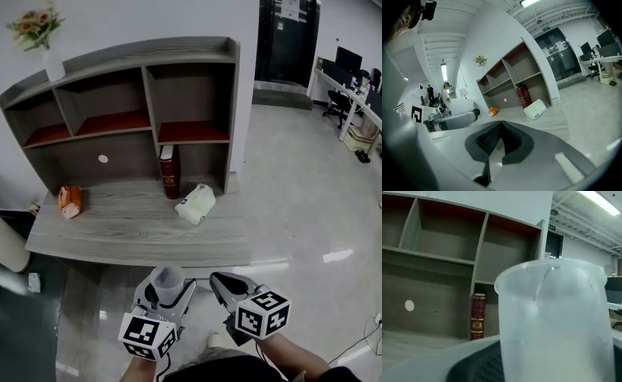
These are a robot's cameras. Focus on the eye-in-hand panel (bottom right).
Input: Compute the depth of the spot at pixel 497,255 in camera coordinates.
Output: 24.9 inches
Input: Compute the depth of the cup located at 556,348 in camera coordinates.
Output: 2.6 inches
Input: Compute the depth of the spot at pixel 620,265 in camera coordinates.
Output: 142.5 inches
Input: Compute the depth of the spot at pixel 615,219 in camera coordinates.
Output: 76.1 inches
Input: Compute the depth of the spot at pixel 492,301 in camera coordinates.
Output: 25.5 inches
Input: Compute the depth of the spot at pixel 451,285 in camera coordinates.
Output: 23.9 inches
